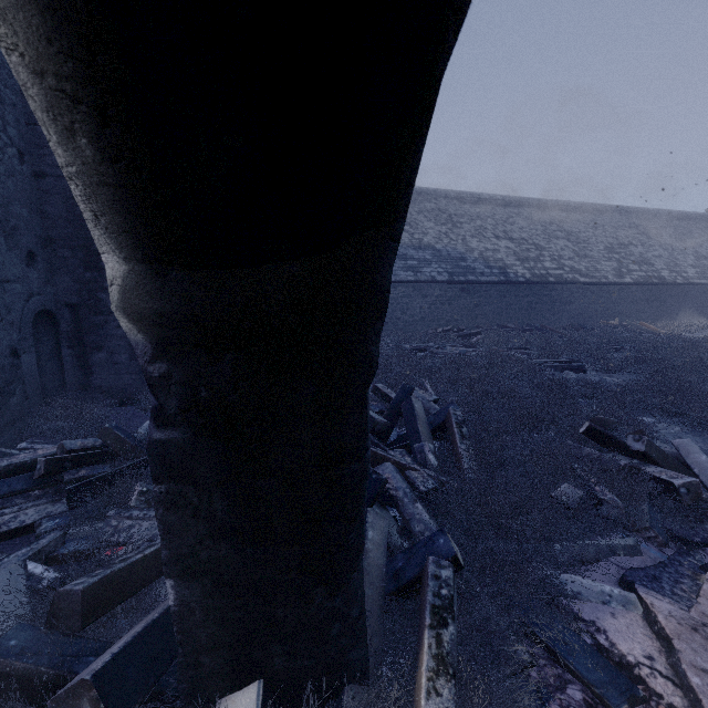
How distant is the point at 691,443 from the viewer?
413 centimetres

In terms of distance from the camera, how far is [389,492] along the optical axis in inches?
126

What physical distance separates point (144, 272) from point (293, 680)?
5.98 ft

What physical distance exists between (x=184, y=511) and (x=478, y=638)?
1842 mm

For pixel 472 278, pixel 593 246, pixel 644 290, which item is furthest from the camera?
pixel 593 246

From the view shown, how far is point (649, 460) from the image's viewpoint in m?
3.85

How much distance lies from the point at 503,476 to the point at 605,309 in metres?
22.3

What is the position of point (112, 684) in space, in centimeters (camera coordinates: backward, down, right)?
(-143, 133, -97)

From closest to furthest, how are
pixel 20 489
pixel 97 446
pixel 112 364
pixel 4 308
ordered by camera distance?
pixel 20 489, pixel 97 446, pixel 4 308, pixel 112 364

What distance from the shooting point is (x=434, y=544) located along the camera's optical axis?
7.78 feet

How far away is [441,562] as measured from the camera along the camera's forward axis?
213 centimetres

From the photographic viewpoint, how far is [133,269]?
109 centimetres

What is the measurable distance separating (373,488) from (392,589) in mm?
764

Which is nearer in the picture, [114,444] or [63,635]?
[63,635]

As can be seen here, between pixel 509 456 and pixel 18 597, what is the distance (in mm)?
4490

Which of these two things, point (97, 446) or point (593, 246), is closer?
point (97, 446)

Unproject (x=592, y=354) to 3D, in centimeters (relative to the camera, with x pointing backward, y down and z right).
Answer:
(-1138, 2, 766)

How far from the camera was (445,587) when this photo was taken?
2.00 metres

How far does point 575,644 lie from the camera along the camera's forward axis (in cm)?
197

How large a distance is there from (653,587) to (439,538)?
60.5 inches

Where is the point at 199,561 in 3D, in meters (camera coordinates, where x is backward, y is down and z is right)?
(-1.42, 0.83, -0.62)

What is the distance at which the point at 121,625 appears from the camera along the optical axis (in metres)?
2.12

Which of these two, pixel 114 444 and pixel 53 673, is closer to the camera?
pixel 53 673
